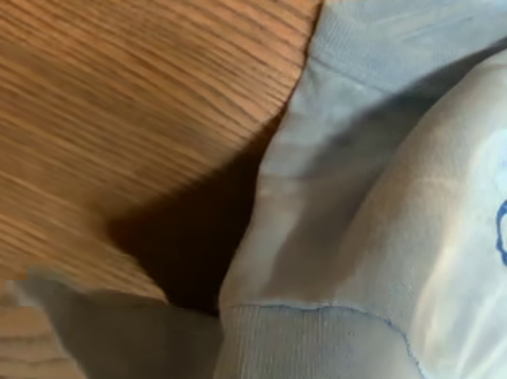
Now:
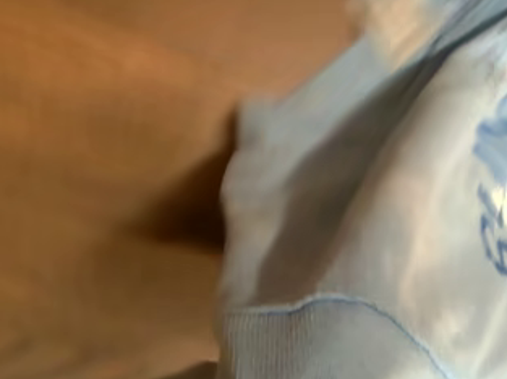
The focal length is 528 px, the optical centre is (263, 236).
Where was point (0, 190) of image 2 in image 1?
[2, 90]
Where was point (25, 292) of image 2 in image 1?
[20, 229]
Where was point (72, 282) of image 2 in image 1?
[82, 225]
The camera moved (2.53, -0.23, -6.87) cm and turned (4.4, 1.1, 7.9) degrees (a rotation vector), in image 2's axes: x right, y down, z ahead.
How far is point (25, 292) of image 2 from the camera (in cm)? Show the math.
Same point in image 1: (20, 229)
Lens distortion: small
Corrected for the turn = (20, 229) rotated by (-4.4, -1.1, -7.9) degrees = (11, 304)
Disparity in x = 11 - 25 = -14 px
Pixels from centre = 11 - 263 = -252 px
Depth = (focal length * move right - pixels from centre * move ahead) / disparity = (528 * 2.53 - (-252) * (-6.87)) / (-14) = (1335.84 - 1731.24) / (-14) = -395.4 / (-14) = 28.2 cm
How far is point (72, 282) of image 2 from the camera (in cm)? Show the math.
Same point in image 1: (82, 225)
Lens distortion: small
Corrected for the turn = (82, 225) rotated by (-4.4, -1.1, -7.9) degrees = (73, 291)
Disparity in y = 291 - 282 = 9 px, too small to triangulate
Depth by eye: about 28.5 cm
